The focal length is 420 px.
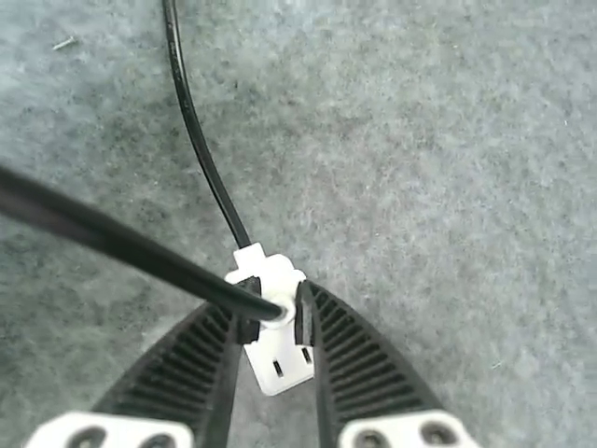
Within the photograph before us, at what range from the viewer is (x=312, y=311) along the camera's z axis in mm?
120

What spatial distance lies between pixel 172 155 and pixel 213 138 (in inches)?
0.76

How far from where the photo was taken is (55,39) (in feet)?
0.59

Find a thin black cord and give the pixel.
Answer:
[201,154]

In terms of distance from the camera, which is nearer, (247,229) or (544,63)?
(247,229)

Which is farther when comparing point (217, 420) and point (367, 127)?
point (367, 127)

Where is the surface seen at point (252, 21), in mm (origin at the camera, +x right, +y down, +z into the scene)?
(-27, -98, 202)

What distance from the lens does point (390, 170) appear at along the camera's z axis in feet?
0.68

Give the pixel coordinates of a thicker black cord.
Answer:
(113,243)

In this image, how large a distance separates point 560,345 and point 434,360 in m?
0.07

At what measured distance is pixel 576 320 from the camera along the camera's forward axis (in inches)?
8.56

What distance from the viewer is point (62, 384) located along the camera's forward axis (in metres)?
0.16

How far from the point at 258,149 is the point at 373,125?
59 millimetres

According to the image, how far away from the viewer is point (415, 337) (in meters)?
0.19

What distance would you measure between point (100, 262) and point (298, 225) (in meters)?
0.08

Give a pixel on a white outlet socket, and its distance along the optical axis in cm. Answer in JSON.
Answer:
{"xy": [277, 362], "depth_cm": 16.3}

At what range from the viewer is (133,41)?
18.7cm

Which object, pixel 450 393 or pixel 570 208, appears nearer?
pixel 450 393

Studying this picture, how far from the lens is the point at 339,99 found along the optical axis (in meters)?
0.21

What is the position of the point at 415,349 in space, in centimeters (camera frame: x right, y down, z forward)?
(4.9, 5.7, 19.3)
